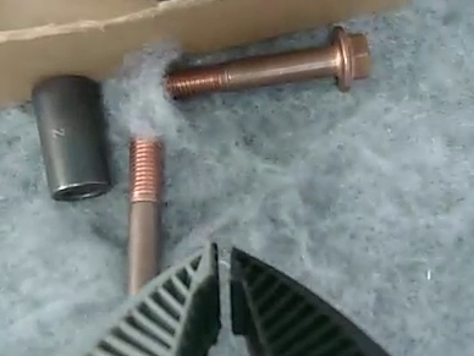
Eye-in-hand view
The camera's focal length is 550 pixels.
Whats the length of the black sleeve
In metres, please. Answer in JSON.
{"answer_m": 0.038}
